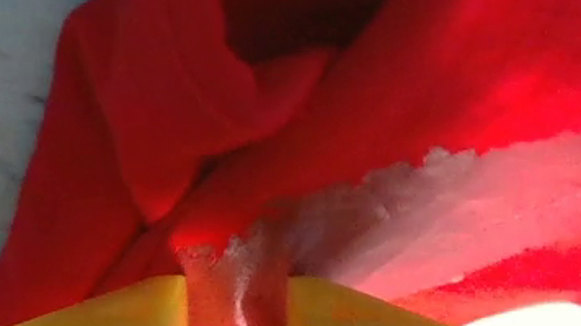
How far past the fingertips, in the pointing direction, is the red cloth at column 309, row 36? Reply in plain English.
The red cloth at column 309, row 36 lies ahead of the gripper tips, along the gripper axis, by 0.4 in.

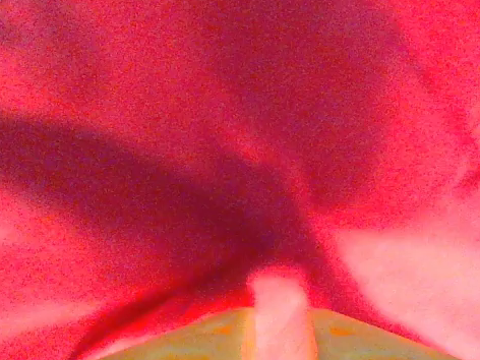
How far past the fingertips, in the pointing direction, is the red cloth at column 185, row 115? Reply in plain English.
The red cloth at column 185, row 115 lies ahead of the gripper tips, along the gripper axis, by 0.8 in.

